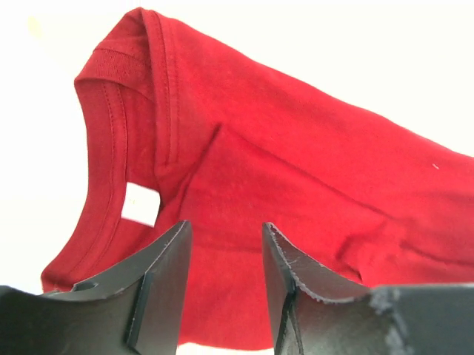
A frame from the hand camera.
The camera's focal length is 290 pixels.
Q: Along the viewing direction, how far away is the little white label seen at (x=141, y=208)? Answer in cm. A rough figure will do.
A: 21 cm
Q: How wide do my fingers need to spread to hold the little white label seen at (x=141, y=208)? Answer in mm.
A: 25 mm
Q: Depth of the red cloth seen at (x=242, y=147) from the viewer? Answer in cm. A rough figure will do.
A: 22 cm
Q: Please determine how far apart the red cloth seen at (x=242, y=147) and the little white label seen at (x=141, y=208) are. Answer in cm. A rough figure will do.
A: 9 cm
